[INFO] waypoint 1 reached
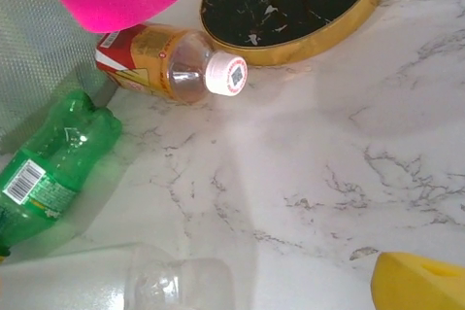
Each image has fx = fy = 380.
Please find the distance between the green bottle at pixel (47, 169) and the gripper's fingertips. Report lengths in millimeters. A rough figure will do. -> 226mm
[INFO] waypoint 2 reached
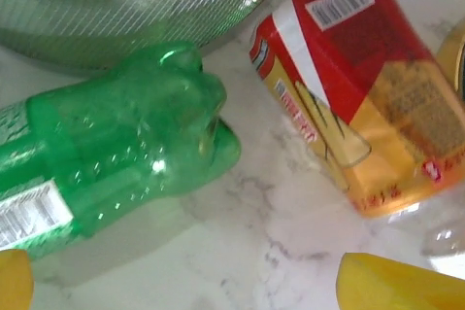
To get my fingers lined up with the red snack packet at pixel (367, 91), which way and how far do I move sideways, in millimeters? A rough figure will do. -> right 65mm
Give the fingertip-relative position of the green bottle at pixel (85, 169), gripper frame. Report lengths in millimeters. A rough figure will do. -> left 35mm; up 2mm; forward 44mm
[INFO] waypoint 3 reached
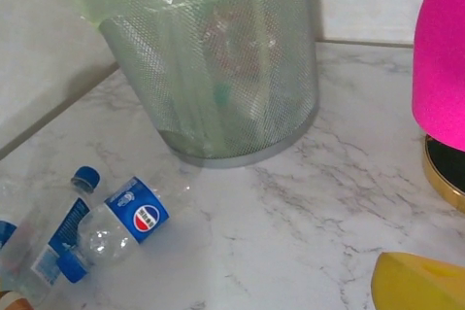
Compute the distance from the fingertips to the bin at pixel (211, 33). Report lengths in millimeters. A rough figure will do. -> 266mm
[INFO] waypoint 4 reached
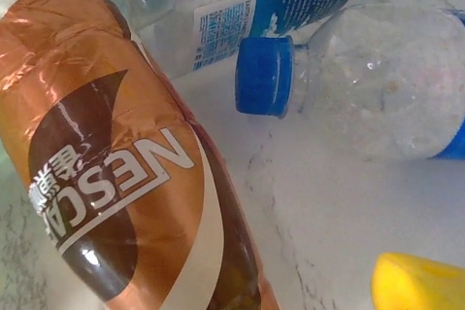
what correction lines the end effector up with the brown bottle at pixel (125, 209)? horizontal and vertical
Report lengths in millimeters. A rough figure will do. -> left 14mm; up 17mm
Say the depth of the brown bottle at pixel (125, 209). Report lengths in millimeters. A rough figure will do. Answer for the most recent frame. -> 87mm
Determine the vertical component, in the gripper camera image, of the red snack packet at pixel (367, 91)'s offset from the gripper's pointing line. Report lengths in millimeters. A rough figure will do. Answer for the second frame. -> up 25mm
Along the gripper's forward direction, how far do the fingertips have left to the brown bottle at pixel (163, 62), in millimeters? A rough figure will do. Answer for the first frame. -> 208mm
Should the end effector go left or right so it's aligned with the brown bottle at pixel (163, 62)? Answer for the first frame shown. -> left
